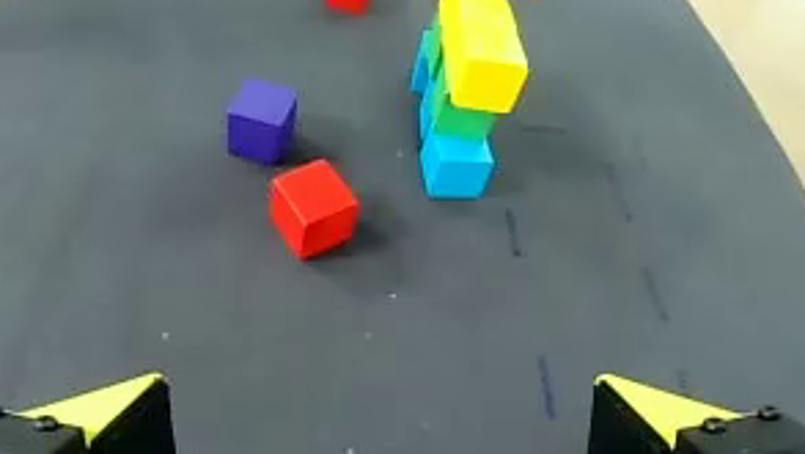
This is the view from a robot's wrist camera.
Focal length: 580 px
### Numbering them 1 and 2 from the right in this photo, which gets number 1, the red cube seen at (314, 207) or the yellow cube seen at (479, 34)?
the yellow cube

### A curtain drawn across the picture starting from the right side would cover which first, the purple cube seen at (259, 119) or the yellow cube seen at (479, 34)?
the yellow cube

